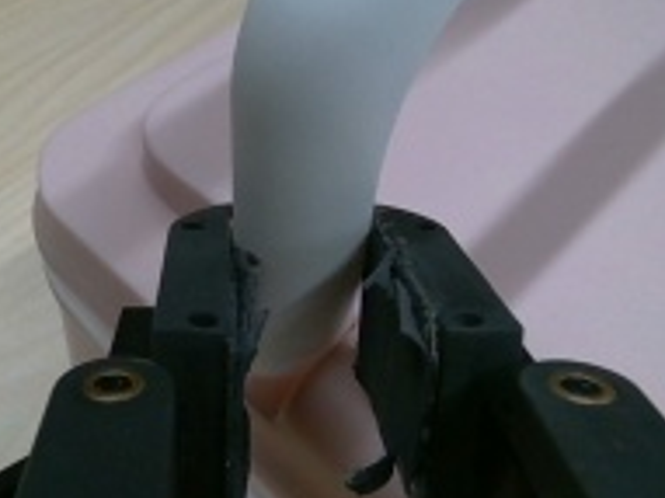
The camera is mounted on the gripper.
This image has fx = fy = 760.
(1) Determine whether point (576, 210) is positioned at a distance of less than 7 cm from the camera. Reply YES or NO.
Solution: NO
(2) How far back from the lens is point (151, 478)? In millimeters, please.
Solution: 59 mm
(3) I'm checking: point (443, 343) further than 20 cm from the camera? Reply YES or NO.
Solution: NO
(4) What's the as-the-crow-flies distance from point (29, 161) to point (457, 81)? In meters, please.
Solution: 0.218 m
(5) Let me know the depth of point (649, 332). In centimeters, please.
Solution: 14.5 cm
